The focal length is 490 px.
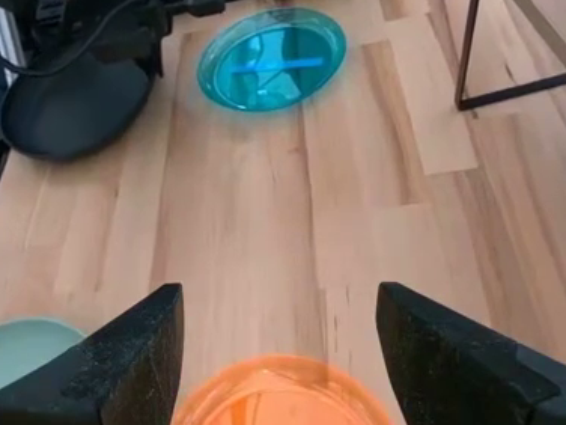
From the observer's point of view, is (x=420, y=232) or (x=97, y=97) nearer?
(x=420, y=232)

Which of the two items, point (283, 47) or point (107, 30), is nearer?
point (107, 30)

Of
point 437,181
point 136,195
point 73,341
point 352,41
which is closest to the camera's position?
point 73,341

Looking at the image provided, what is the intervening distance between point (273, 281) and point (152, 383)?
0.989 feet

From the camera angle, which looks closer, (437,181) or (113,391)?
(113,391)

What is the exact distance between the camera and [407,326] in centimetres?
9.2

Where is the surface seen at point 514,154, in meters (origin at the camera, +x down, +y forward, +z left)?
(-0.046, 0.402, -0.181)

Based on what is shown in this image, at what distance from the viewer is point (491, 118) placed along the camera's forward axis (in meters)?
0.426

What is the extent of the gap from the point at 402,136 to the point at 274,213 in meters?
0.130

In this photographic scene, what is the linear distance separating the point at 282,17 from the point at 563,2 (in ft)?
1.084

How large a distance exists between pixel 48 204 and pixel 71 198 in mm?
24

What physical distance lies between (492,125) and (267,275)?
0.226 m

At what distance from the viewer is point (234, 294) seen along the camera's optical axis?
0.376 metres

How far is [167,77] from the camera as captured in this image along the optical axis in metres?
0.538

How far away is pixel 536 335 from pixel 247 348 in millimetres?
190

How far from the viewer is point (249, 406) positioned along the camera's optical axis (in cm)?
32.4

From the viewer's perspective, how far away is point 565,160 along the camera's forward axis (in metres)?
0.391

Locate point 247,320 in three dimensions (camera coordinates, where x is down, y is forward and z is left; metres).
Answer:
(0.080, 0.362, 0.027)

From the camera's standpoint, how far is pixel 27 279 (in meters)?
0.420

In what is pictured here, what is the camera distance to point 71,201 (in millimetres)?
463

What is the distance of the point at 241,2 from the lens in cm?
58.7

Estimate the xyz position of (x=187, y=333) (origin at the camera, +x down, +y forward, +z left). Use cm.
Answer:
(9.2, 36.5, 7.3)

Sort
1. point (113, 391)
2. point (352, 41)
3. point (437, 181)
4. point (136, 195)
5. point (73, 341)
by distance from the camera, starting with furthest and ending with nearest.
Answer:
point (352, 41), point (136, 195), point (437, 181), point (73, 341), point (113, 391)
